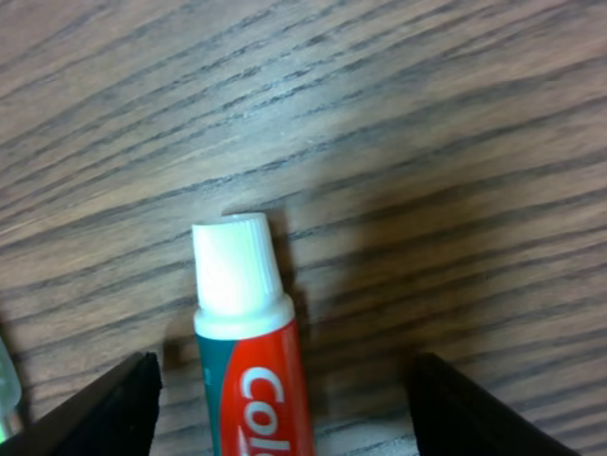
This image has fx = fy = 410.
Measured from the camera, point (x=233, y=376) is 3.3 inches away.
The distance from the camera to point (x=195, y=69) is 3.7 inches.
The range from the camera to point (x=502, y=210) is 3.7 inches.
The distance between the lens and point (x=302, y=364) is 3.9 inches.
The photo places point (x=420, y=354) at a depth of 3.6 inches.
